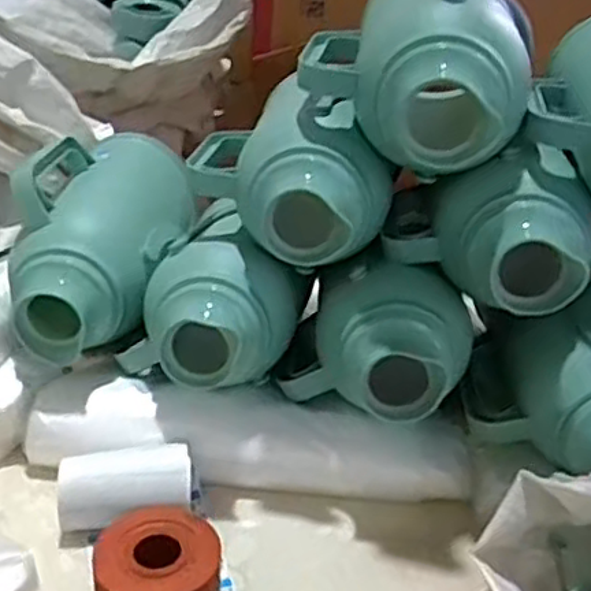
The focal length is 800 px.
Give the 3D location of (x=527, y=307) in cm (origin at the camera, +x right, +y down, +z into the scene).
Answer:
(19.5, 1.0, 67.2)

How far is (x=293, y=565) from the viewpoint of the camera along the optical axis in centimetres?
68.8

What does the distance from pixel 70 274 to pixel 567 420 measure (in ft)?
1.539

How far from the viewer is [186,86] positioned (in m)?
1.843

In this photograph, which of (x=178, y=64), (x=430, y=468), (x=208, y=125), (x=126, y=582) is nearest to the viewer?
(x=126, y=582)

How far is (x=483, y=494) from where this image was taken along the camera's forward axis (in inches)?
30.80

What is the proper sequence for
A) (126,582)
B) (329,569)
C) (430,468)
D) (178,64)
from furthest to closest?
(178,64)
(430,468)
(329,569)
(126,582)

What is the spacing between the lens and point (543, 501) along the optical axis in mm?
631

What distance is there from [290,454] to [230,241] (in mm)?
212

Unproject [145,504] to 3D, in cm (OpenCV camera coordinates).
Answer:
(-12.9, 17.9, 69.3)

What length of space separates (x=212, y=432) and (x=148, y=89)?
1.057 metres

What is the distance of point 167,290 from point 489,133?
32.3cm

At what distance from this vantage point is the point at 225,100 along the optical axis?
8.752ft

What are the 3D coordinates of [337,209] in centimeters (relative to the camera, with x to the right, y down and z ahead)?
(3.5, -7.1, 66.5)

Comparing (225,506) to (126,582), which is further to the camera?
(225,506)

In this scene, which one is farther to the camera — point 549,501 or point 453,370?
point 453,370

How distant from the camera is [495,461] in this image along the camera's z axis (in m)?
0.783

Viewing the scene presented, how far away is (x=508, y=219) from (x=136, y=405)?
384mm

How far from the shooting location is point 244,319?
715mm

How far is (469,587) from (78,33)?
1.442 meters

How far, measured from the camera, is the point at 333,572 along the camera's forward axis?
2.241 ft

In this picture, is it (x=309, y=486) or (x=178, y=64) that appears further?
(x=178, y=64)

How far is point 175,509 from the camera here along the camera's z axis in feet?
2.212
